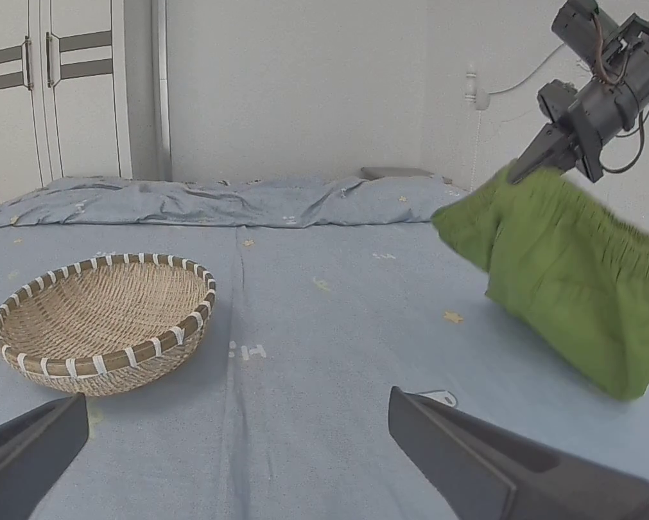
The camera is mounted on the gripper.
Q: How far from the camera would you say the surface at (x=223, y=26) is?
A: 1.50 m
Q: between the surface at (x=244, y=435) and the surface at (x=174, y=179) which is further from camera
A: the surface at (x=174, y=179)
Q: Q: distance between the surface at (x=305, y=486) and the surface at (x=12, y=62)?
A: 1.75 m
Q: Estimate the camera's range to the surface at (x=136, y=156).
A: 1.27 m
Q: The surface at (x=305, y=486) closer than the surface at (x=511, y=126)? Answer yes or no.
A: yes
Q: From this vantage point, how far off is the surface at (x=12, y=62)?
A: 0.86 m
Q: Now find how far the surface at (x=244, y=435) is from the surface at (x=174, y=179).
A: 1.78 m
